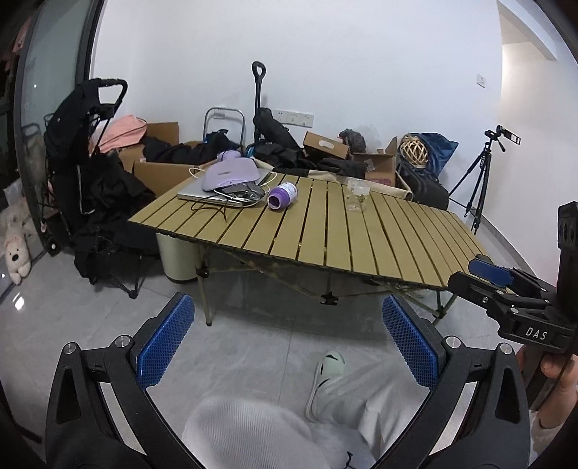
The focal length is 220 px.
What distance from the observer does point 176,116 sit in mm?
1302

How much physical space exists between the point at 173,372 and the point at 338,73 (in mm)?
1682

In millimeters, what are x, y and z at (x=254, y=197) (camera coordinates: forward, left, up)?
(597, 93, 101)

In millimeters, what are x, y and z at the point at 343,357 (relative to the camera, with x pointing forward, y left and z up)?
(677, -189, -432)

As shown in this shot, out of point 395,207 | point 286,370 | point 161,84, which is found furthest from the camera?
point 161,84

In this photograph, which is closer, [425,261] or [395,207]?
[425,261]

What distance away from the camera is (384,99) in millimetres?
1097

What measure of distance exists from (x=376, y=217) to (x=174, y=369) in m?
0.864

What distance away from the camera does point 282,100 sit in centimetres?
120.0

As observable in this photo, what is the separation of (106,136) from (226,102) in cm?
88.1

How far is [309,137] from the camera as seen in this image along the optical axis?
97.4 centimetres

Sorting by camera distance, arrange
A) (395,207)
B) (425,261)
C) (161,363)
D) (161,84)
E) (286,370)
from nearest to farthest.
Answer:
(161,363)
(425,261)
(286,370)
(395,207)
(161,84)

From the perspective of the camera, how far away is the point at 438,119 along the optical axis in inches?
42.29

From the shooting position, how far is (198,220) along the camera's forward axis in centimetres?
53.4

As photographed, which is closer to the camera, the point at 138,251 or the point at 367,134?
the point at 138,251

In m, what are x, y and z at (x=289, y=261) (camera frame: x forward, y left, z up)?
(0.454, -0.001, -0.055)

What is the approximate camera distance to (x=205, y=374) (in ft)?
2.032

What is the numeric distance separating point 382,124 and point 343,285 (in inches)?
42.28

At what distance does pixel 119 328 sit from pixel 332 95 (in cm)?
163.9

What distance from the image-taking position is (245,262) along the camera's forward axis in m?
0.571

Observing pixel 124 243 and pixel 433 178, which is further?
pixel 433 178

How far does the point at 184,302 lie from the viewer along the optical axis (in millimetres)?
96

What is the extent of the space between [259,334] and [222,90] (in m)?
1.421
